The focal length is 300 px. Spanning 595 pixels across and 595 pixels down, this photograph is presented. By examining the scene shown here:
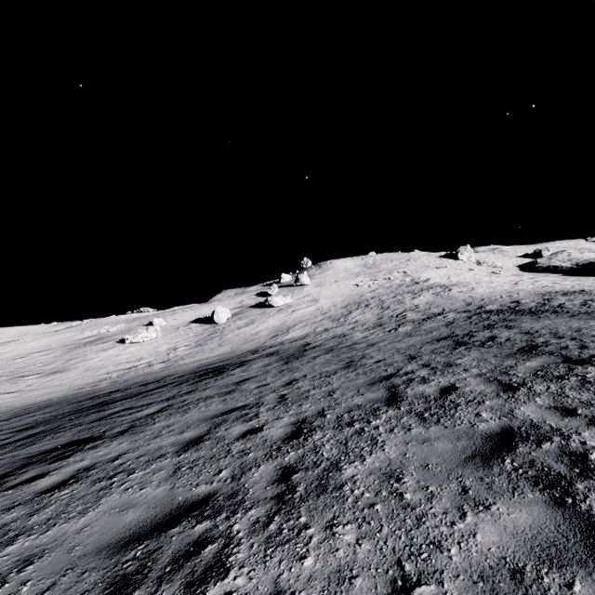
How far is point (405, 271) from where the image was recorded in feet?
175

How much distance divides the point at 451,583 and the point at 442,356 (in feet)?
25.6

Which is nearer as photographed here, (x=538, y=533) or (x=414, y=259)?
(x=538, y=533)

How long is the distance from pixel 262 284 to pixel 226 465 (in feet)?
231

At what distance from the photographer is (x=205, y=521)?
3.34m

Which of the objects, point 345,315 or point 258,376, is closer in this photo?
point 258,376

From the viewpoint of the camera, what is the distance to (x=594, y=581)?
1.96 m

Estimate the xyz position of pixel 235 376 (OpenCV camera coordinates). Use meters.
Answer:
(-2.65, 3.41, 12.77)

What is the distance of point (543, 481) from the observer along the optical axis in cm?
298

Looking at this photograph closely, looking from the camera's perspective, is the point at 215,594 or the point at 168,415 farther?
the point at 168,415

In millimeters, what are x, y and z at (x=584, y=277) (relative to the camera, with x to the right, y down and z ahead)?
(37538, -2616, 38938)

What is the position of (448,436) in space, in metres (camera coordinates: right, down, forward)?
(2.15, 1.97, 4.23)

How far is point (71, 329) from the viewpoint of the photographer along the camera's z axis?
4666cm

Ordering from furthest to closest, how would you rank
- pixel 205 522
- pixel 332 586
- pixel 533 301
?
pixel 533 301 → pixel 205 522 → pixel 332 586

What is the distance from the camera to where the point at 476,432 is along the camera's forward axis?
4184mm

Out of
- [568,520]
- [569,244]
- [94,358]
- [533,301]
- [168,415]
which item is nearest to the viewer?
[568,520]

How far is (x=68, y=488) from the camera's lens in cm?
487

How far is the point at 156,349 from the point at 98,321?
89.6 ft

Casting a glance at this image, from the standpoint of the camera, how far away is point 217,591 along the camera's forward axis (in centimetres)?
241

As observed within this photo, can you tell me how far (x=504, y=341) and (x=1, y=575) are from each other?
11.8 metres

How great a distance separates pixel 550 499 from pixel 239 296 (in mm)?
51736

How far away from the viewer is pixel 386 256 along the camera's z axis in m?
72.6

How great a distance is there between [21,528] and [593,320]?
50.5ft
